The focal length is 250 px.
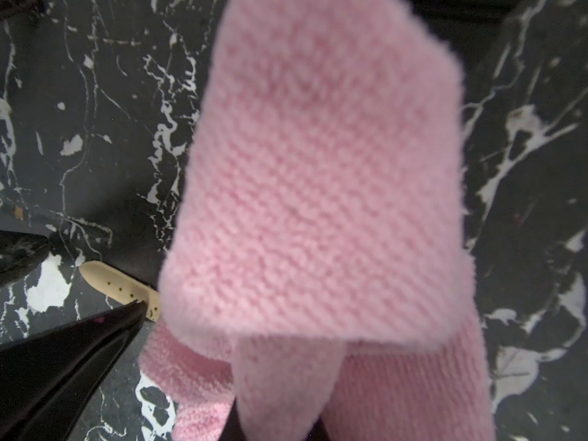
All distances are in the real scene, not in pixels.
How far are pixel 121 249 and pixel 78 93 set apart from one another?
7.0 cm

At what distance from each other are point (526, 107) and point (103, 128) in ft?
0.54

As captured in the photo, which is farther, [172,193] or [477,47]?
[172,193]

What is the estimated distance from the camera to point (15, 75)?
11.4cm

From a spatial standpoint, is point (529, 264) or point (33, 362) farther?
point (529, 264)

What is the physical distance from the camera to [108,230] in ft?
0.38

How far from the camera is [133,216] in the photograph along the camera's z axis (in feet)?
0.37

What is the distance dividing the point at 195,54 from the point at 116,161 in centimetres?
5.8

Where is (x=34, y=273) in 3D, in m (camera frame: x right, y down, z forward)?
(-0.146, 0.028, 0.129)

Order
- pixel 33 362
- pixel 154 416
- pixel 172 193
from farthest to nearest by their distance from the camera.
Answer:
1. pixel 154 416
2. pixel 172 193
3. pixel 33 362

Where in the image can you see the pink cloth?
[316,190]

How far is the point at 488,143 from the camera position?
0.280 feet

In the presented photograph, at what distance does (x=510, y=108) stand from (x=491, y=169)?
18mm

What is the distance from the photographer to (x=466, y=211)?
0.293 ft

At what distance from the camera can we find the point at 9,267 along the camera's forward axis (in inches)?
4.03

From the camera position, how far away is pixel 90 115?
11.0cm

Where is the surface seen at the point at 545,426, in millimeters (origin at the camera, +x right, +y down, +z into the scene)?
(91, 70, 95)

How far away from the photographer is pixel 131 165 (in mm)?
109
